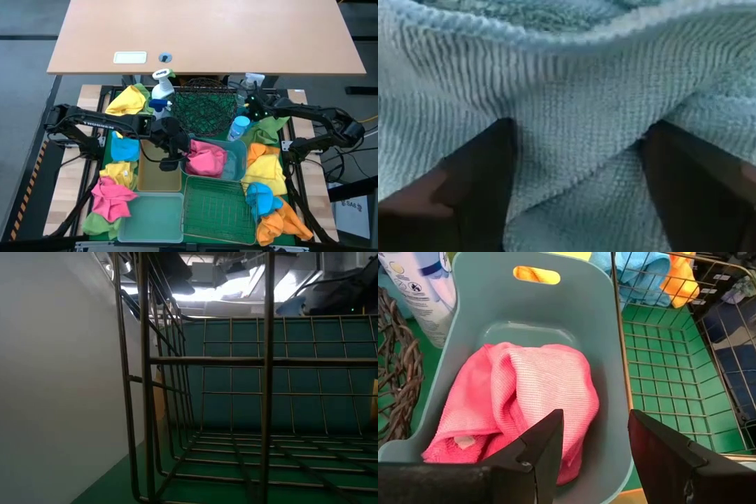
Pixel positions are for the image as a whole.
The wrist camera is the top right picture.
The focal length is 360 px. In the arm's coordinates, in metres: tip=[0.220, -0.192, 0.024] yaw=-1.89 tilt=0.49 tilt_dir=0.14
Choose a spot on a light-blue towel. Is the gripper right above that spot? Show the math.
Light-blue towel: pixel (564, 91)
Spot straight below the gripper: (575, 142)
Error right in the image: about -0.001 m
Error up in the image: about 0.015 m
Image right, in the arm's axes = (cos(yaw), sin(yaw)) = (cos(-1.89), sin(-1.89)) = (-0.314, -0.949)
Image up, in the arm's axes = (-sin(yaw), cos(yaw)) = (0.949, -0.314)
Move = error right * image right + error up * image up = -0.001 * (-0.314, -0.949) + 0.015 * (0.949, -0.314) = (0.015, -0.004) m
Goal = tip + move = (0.220, -0.192) + (0.015, -0.004) = (0.235, -0.196) m
Length of the move = sqrt(0.015^2 + (-0.004)^2) = 0.016 m
Lined up (within 0.02 m)? 0.016 < 0.02, so yes
